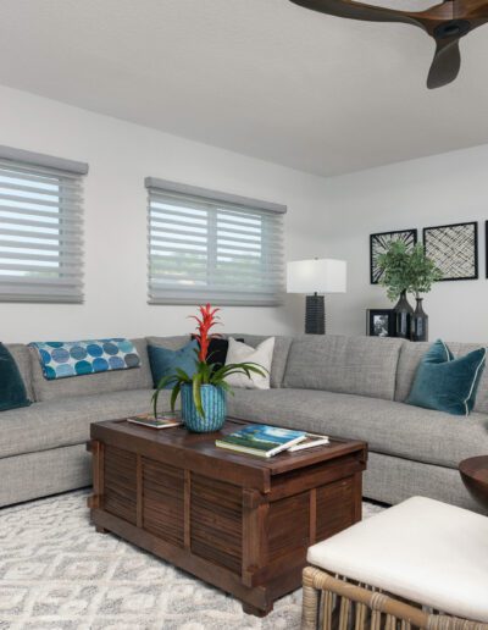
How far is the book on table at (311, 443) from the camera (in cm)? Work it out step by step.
Opposite edges: (288, 449), (329, 438)
True size: about 15.7 cm
Size in pixels = sqrt((329 - 288)^2 + (449 - 438)^2) = 42 px
Focal length: about 550 px
Depth = focal length * true size / size in pixels = 550 * 15.7 / 42 = 205.6 cm
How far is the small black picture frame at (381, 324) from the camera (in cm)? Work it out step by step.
Opposite edges: (366, 323), (396, 323)
True size: about 24.8 cm
Size in pixels = 396 - 366 = 30 px
Depth = focal length * true size / size in pixels = 550 * 24.8 / 30 = 454.7 cm
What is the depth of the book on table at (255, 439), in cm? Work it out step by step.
Opposite edges: (215, 444), (306, 434)
True size: about 33.3 cm
Size in pixels = sqrt((306 - 215)^2 + (444 - 434)^2) = 92 px
Depth = focal length * true size / size in pixels = 550 * 33.3 / 92 = 199.1 cm
